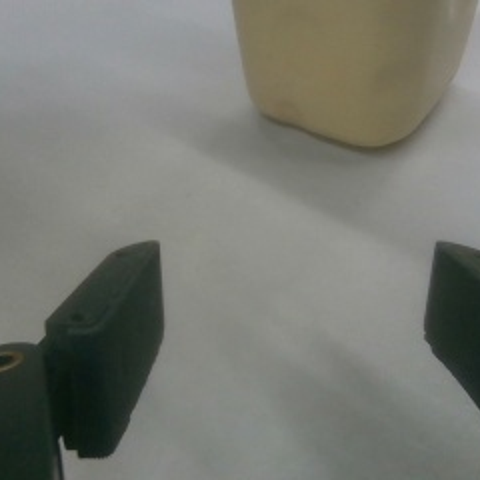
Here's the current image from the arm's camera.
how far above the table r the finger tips 3.7 centimeters
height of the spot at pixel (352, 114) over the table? 2.3 centimeters
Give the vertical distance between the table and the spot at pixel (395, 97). 3.2 centimeters
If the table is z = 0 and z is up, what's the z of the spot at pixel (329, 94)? 3.0 centimeters
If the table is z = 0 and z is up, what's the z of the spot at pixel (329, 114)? 2.0 centimeters
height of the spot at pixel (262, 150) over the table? 0.0 centimeters
